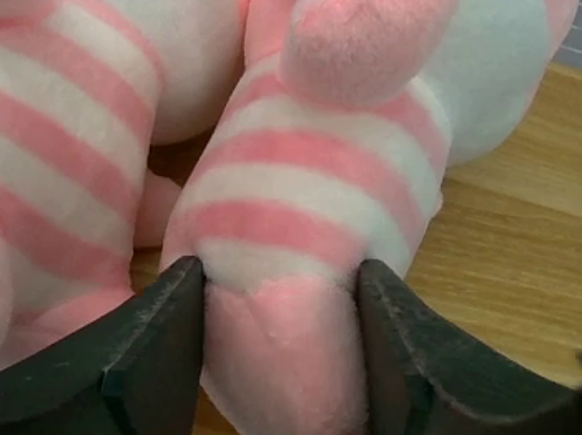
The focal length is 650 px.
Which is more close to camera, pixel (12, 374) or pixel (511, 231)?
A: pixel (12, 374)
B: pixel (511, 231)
A: pixel (12, 374)
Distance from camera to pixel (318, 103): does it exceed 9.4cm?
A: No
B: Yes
B: Yes
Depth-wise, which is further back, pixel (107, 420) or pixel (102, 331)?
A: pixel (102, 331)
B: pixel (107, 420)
A: pixel (102, 331)
